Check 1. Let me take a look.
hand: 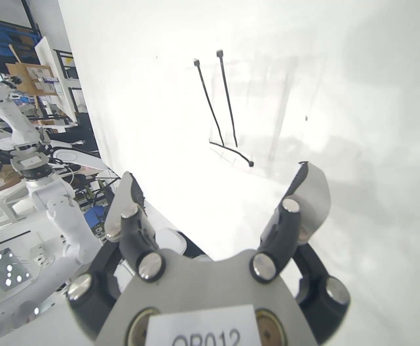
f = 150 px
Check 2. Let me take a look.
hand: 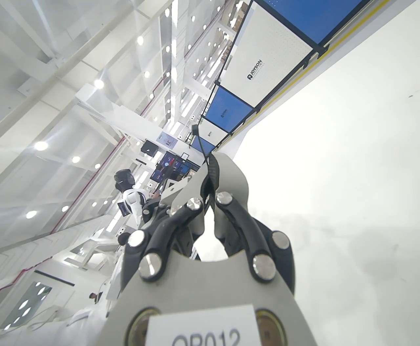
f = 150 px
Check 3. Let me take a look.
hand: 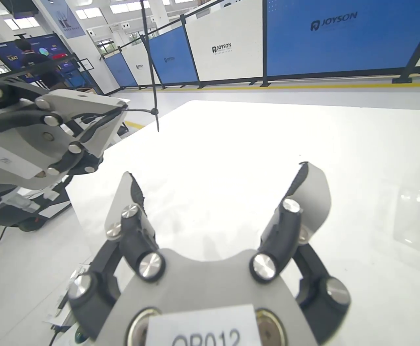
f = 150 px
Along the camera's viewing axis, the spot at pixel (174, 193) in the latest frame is 12.0 inches out.
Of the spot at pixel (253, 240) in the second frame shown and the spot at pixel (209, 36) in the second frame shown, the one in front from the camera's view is the spot at pixel (253, 240) in the second frame shown.
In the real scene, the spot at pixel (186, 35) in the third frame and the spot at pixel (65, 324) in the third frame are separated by 123.1 inches, point to point.
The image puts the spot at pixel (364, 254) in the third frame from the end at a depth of 5.0 inches.
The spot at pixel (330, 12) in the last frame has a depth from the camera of 52.5 inches.
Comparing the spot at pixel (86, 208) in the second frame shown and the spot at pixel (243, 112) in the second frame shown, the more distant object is the spot at pixel (86, 208) in the second frame shown.
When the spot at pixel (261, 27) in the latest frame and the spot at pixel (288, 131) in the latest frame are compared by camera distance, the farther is the spot at pixel (261, 27) in the latest frame.
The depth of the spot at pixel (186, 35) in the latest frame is 87.7 inches.
